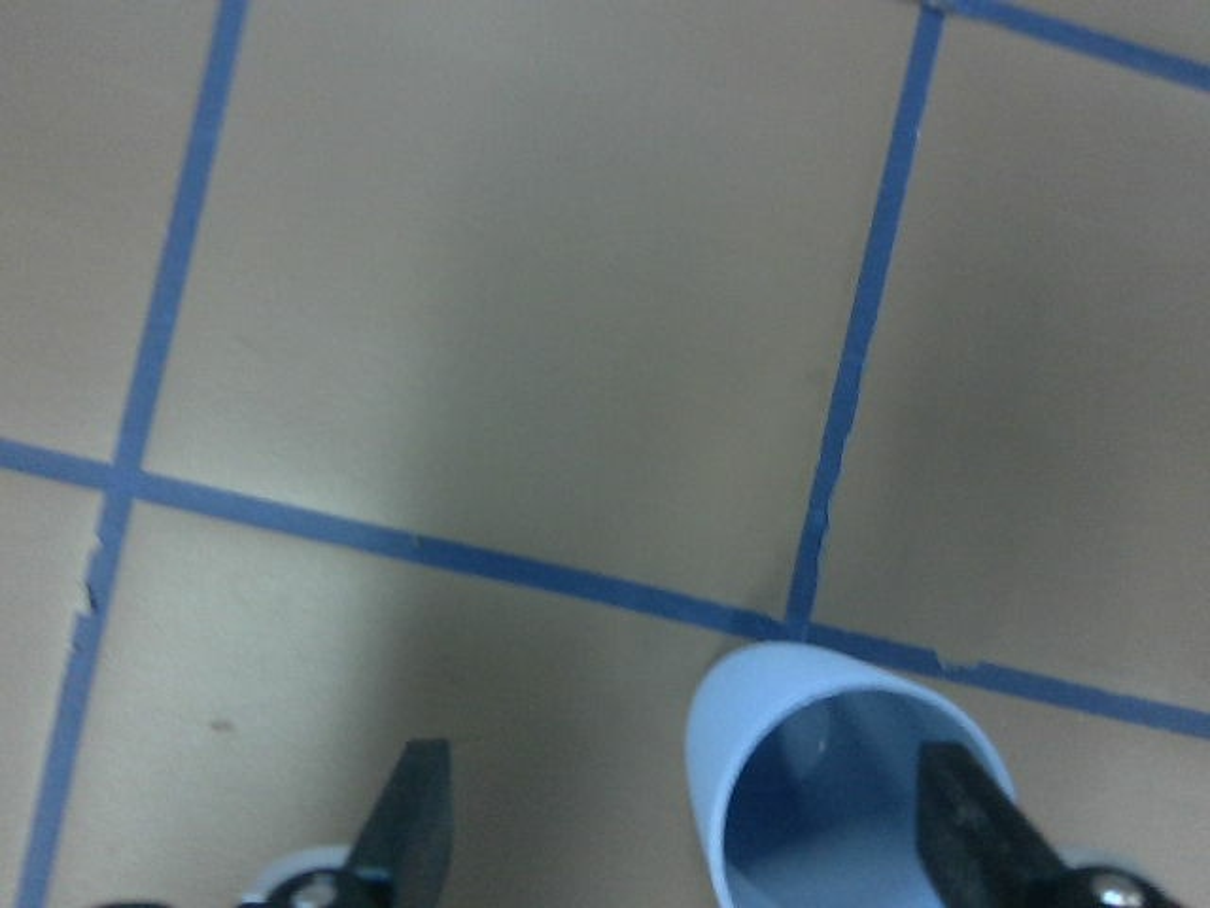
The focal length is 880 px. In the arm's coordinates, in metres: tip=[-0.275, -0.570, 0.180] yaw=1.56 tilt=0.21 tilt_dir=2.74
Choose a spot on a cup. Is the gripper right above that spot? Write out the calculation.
Cup: at (804, 738)
Going straight down, the gripper lands at: (607, 641)
Gap right in the picture: about 0.077 m
Gap up in the picture: about -0.040 m
Picture right, in the arm's axes = (cos(yaw), sin(yaw)) = (cos(1.56), sin(1.56)) = (0.011, 1.000)
Picture up, in the arm's axes = (-sin(yaw), cos(yaw)) = (-1.000, 0.011)
Move = gap right * picture right + gap up * picture up = 0.077 * (0.011, 1.000) + (-0.040) * (-1.000, 0.011) = (0.041, 0.077) m
New position = tip + move = (-0.275, -0.570) + (0.041, 0.077) = (-0.234, -0.493) m
Length of the move = sqrt(0.041^2 + 0.077^2) = 0.087 m
Lined up (within 0.02 m)? 0.087 >= 0.02, so no
